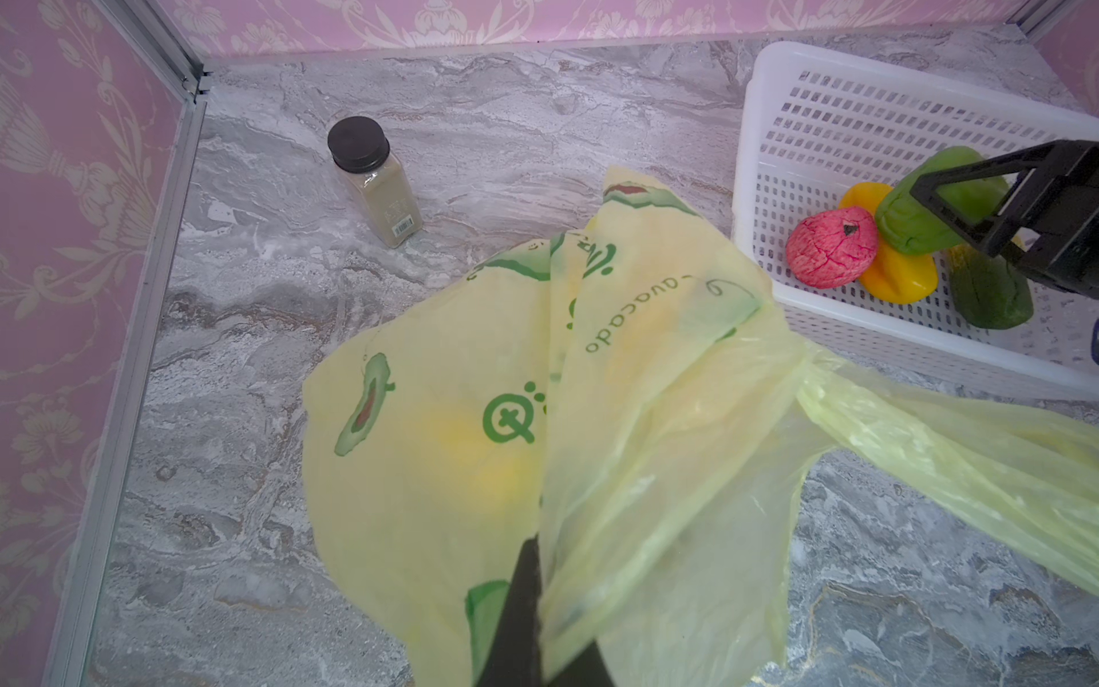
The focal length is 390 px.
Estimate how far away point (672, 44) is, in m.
0.511
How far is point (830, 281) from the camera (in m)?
0.355
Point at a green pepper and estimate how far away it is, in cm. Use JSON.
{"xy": [910, 227], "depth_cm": 32.4}
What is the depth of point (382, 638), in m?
0.277
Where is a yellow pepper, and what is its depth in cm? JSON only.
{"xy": [898, 277], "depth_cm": 35.3}
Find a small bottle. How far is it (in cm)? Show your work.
Location: (372, 168)
Opposite edges: (355, 190), (402, 164)
Apparent span = √((402 - 355)² + (190 - 164)²) = 54 px
True span ≈ 4.2 cm
Distance = focal length · true span / apparent span = 390 · 4.2 / 54 = 30.3 cm
